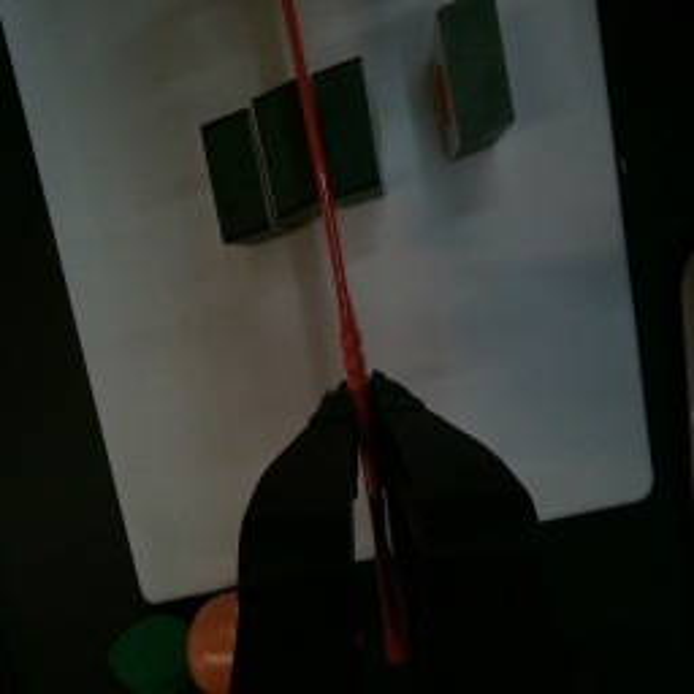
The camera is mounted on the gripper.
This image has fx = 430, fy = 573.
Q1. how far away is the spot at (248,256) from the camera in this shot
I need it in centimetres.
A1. 20.9 cm

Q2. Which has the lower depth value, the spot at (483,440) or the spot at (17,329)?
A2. The spot at (483,440)

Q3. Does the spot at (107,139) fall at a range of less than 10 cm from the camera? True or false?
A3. False

